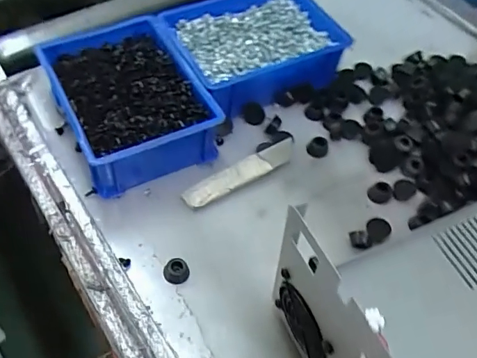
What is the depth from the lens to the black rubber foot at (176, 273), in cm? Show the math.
Edge pixels: (176, 257), (176, 285)
Physical size across the view ≈ 2.6 cm
Apparent size = 285 − 257 = 28 px
Focal length ≈ 460 px
Depth = focal length × physical size / apparent size = 460 × 2.6 / 28 = 42.7 cm
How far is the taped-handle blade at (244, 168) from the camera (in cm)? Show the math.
Edge pixels: (185, 202), (292, 147)
Physical size across the view ≈ 13.2 cm
Apparent size = √((292 − 185)² + (202 − 147)²) = 120 px
Depth = focal length × physical size / apparent size = 460 × 13.2 / 120 = 50.6 cm
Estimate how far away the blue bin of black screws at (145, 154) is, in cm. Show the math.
Edge pixels: (104, 28), (167, 174)
Physical size across the view ≈ 18.2 cm
Apparent size = √((167 − 104)² + (174 − 28)²) = 159 px
Depth = focal length × physical size / apparent size = 460 × 18.2 / 159 = 52.7 cm
